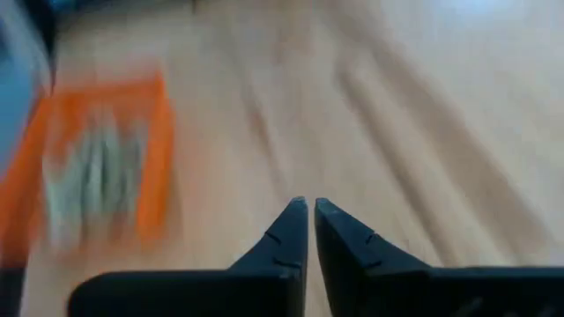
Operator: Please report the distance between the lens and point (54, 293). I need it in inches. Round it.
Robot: Roughly 8 inches from the viewpoint.
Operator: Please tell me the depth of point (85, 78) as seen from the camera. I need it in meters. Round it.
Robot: About 0.34 meters from the camera.
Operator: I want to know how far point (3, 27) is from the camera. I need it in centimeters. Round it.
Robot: Somewhere near 31 centimeters.
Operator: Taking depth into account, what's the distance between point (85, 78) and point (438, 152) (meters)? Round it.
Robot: My estimate is 0.39 meters.
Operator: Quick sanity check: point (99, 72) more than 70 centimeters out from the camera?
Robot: no
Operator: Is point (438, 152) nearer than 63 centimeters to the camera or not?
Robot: yes
